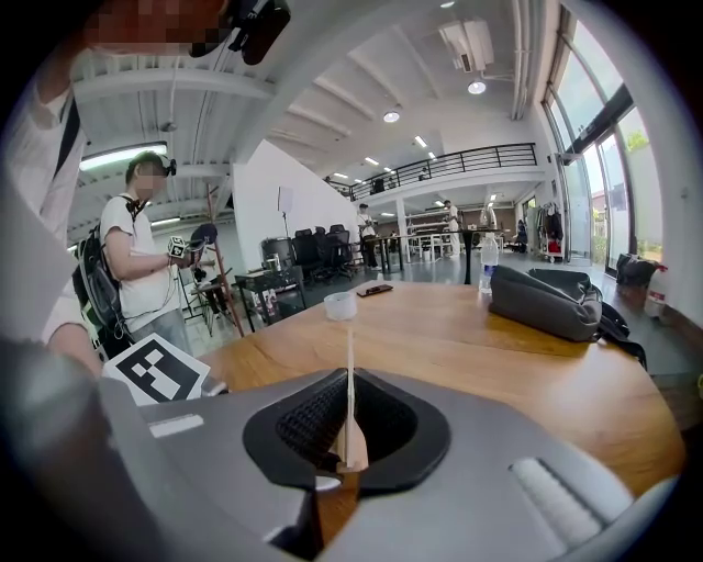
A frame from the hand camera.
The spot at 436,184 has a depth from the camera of 4.7 m.
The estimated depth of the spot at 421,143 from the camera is 4.3 m.
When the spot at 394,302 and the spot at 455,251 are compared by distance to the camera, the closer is the spot at 394,302.
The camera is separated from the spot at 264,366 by 0.3 m.
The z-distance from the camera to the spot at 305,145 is 4.5 m.
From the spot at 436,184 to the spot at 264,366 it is 6.4 m.
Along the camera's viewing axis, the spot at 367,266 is 4.3 m out.
